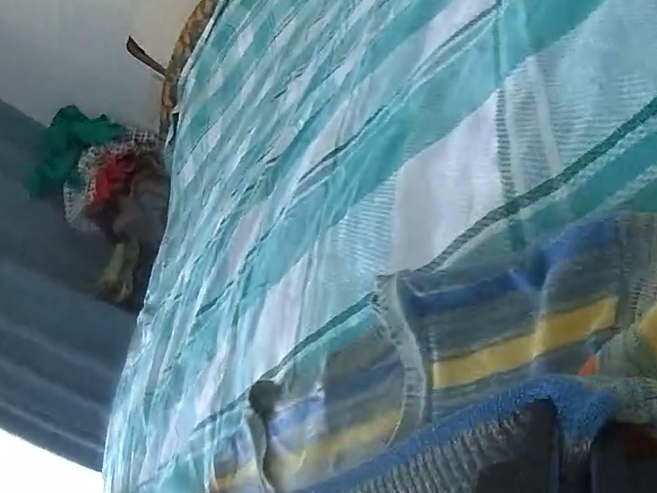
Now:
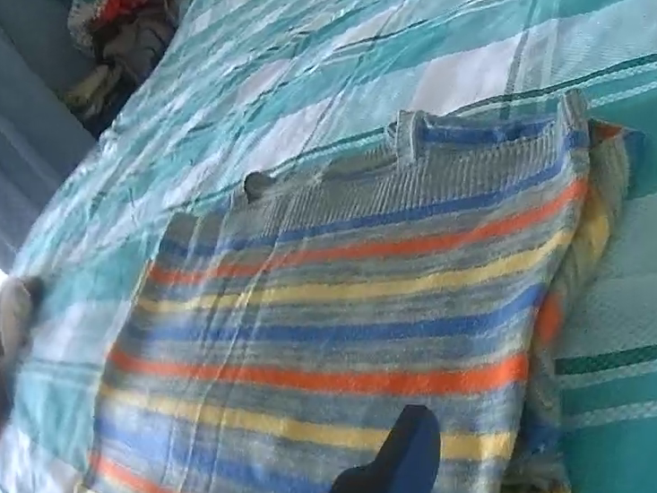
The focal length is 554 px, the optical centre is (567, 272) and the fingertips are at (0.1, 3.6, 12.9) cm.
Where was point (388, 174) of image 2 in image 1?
[393, 373]
